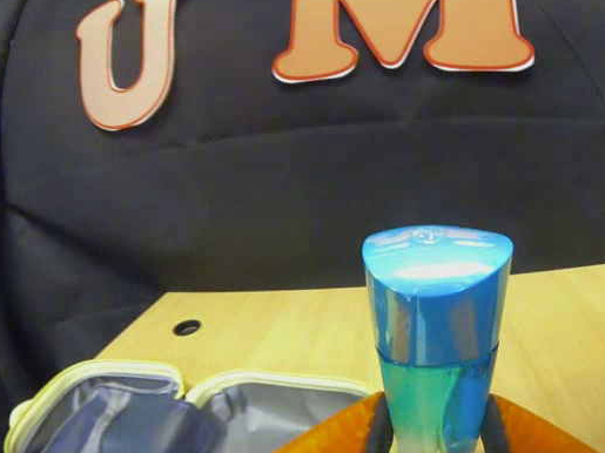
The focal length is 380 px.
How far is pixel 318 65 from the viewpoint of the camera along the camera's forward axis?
50.6 centimetres

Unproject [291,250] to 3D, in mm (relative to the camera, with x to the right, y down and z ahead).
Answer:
(-20, 46, 654)

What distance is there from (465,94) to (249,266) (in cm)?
49.4

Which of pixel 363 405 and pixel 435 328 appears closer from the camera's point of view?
pixel 435 328

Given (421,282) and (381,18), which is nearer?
(421,282)

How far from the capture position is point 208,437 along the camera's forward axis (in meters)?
0.338

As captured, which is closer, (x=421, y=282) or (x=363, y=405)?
(x=421, y=282)

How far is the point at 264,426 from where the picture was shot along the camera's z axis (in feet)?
1.225

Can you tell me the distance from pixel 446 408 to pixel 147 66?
2.256 feet

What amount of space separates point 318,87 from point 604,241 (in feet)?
1.863

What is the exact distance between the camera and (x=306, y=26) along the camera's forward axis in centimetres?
48.7

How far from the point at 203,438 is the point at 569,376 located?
0.427 m

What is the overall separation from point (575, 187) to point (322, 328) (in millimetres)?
482

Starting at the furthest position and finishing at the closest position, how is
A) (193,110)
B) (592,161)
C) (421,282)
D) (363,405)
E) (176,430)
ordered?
1. (193,110)
2. (592,161)
3. (176,430)
4. (363,405)
5. (421,282)

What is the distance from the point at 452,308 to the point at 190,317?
26.73 inches

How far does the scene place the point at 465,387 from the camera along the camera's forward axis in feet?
0.307

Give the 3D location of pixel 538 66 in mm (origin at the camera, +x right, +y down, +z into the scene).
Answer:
(320, -278, 424)

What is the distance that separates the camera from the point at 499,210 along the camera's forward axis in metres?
0.529

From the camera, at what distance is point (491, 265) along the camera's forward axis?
0.080 meters

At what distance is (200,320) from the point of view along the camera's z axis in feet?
2.176

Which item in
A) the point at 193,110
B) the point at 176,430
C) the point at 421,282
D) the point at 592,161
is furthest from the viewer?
the point at 193,110

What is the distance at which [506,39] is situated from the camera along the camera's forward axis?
0.419 metres

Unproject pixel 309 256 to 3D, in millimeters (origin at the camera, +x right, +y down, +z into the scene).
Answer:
(11, 58, 650)
